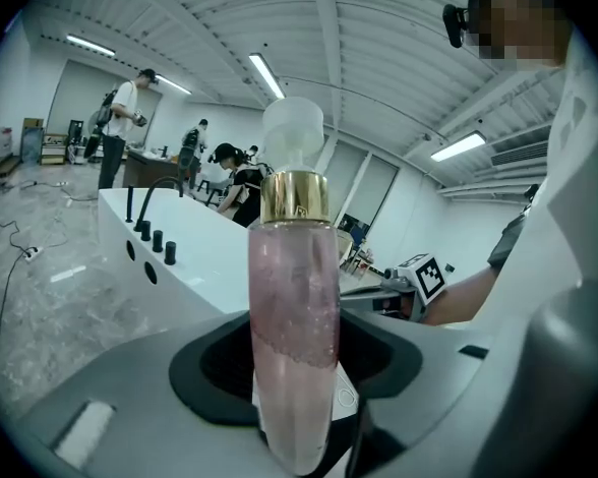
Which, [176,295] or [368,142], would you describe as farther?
[368,142]

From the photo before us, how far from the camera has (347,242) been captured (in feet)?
7.719

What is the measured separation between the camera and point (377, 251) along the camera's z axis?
364.9 cm

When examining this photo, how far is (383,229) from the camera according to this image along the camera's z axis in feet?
11.578

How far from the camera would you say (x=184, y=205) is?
3.427 feet

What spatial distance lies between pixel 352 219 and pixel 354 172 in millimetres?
1190

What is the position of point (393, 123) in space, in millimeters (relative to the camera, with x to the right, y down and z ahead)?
(1786, -2150, 2214)

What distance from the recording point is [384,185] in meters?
3.446

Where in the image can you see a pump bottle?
(293, 313)

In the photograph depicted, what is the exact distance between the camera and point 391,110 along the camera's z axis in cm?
190.0

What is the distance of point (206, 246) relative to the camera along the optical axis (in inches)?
28.30

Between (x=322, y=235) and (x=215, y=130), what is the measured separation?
5.658 m

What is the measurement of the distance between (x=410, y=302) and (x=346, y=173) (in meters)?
3.971

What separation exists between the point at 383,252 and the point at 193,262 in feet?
13.095

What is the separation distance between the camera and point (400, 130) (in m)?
2.291

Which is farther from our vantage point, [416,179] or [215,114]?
[215,114]

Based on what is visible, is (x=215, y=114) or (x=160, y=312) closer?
(x=160, y=312)

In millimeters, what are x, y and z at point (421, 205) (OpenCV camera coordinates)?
(2997, -790, 3160)
